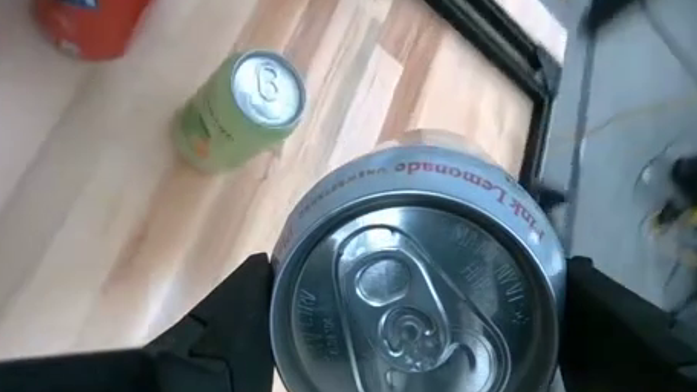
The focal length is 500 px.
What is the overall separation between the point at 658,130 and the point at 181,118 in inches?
126.35

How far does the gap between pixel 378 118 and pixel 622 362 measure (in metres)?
0.48

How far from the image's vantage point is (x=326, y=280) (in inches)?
3.61

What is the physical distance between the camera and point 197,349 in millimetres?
63

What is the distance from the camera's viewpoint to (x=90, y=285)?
1.195ft

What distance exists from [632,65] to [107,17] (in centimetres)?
320.1

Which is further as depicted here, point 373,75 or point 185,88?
point 373,75

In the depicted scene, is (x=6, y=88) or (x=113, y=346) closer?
(x=6, y=88)

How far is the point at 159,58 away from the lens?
419mm

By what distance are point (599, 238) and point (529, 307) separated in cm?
254.1

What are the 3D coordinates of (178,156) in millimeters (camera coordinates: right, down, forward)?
(-141, -32, 415)

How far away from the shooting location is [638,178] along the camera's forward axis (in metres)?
2.63

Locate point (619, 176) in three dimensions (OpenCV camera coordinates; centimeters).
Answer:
(144.6, -10.2, 252.9)

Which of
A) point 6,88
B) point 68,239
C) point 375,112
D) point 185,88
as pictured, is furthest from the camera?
point 375,112

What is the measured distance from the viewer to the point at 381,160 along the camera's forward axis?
95mm

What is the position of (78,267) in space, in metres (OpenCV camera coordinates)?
(-0.194, 0.051, 0.362)

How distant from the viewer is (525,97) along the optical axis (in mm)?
717

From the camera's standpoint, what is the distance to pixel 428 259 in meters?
0.09

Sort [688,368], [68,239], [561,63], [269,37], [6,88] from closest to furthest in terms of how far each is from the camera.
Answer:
[688,368]
[6,88]
[68,239]
[269,37]
[561,63]

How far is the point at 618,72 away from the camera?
2.71 m

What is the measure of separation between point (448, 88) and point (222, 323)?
59.2 cm

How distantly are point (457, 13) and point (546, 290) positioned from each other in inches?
24.20

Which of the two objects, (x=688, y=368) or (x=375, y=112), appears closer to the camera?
(x=688, y=368)
